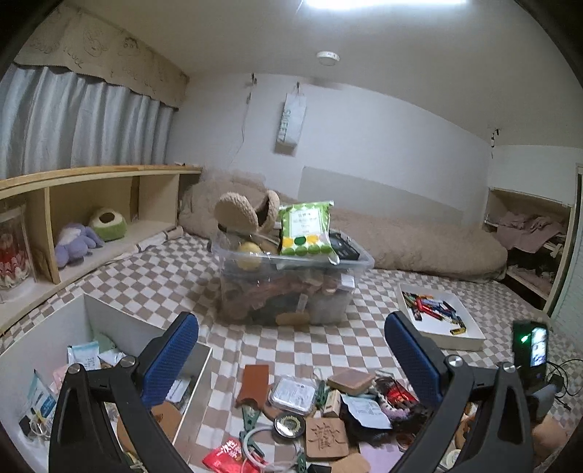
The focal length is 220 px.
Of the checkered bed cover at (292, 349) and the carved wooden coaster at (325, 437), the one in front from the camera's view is the carved wooden coaster.
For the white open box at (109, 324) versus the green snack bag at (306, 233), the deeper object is the green snack bag.
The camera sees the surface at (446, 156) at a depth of 1.13 m.
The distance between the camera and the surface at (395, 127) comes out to 1.11 m.
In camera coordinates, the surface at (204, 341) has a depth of 0.43 m.
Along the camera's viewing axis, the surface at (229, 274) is 0.48 m out.
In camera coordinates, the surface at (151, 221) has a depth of 0.97 m.
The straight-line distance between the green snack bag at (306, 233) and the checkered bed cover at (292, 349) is 0.26 m.
